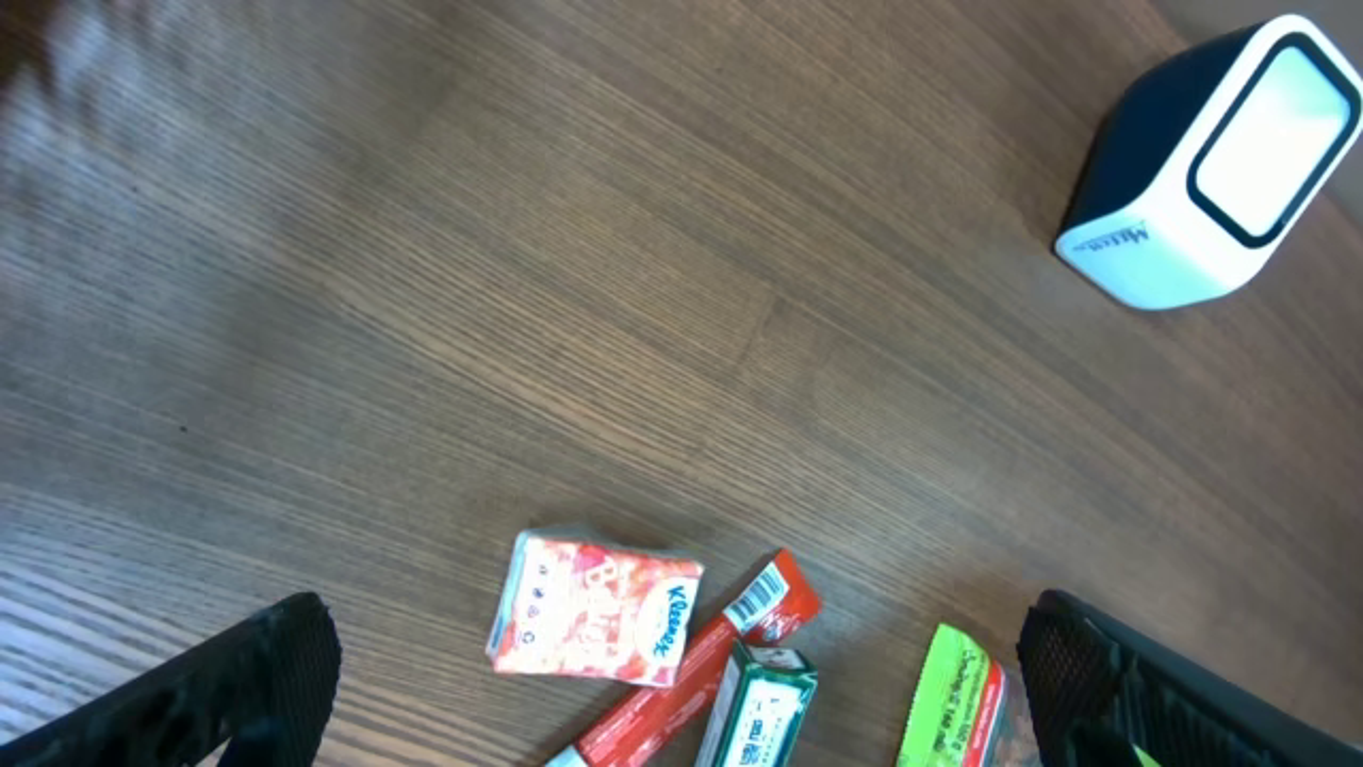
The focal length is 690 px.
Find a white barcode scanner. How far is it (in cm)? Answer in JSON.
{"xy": [1227, 135], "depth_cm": 32.2}
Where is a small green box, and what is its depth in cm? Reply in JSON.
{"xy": [769, 682], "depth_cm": 28.0}
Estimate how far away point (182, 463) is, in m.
0.239
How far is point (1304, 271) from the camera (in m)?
0.463
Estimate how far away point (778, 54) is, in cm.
31.9
